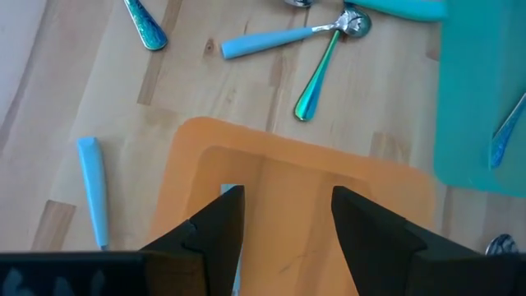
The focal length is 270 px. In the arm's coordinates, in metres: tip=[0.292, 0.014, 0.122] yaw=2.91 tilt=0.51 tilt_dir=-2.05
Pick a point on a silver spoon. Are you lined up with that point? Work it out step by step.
Silver spoon: pixel (353, 24)
Going straight down, the gripper lands at: (257, 193)
Error right in the picture ~ 0.095 m
Error up in the picture ~ 0.165 m
Picture right, in the arm's axes = (cos(yaw), sin(yaw)) = (cos(2.91), sin(2.91)) = (-0.973, 0.230)
Picture up, in the arm's axes = (-sin(yaw), cos(yaw)) = (-0.230, -0.973)
Move = error right * picture right + error up * picture up = 0.095 * (-0.973, 0.230) + 0.165 * (-0.230, -0.973) = (-0.130, -0.139) m
Goal = tip + move = (0.292, 0.014) + (-0.130, -0.139) = (0.162, -0.125) m
Distance to move = sqrt((-0.130)**2 + (-0.139)**2) = 0.190 m
Lined up (within 0.02 m)? 0.190 >= 0.02, so no
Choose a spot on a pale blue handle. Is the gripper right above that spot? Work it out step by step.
Pale blue handle: pixel (252, 43)
Going straight down, the gripper lands at: (257, 193)
Error right in the picture ~ -0.006 m
Error up in the picture ~ 0.134 m
Picture right, in the arm's axes = (cos(yaw), sin(yaw)) = (cos(2.91), sin(2.91)) = (-0.973, 0.230)
Picture up, in the arm's axes = (-sin(yaw), cos(yaw)) = (-0.230, -0.973)
Move = error right * picture right + error up * picture up = -0.006 * (-0.973, 0.230) + 0.134 * (-0.230, -0.973) = (-0.025, -0.132) m
Goal = tip + move = (0.292, 0.014) + (-0.025, -0.132) = (0.267, -0.118) m
Distance to move = sqrt((-0.025)**2 + (-0.132)**2) = 0.134 m
Lined up (within 0.02 m)? 0.134 >= 0.02, so no
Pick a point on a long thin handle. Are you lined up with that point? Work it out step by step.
Long thin handle: pixel (152, 35)
Going straight down, the gripper lands at: (257, 193)
Error right in the picture ~ -0.095 m
Error up in the picture ~ 0.139 m
Picture right, in the arm's axes = (cos(yaw), sin(yaw)) = (cos(2.91), sin(2.91)) = (-0.973, 0.230)
Picture up, in the arm's axes = (-sin(yaw), cos(yaw)) = (-0.230, -0.973)
Move = error right * picture right + error up * picture up = -0.095 * (-0.973, 0.230) + 0.139 * (-0.230, -0.973) = (0.060, -0.157) m
Goal = tip + move = (0.292, 0.014) + (0.060, -0.157) = (0.352, -0.143) m
Distance to move = sqrt(0.060**2 + (-0.157)**2) = 0.168 m
Lined up (within 0.02 m)? 0.168 >= 0.02, so no
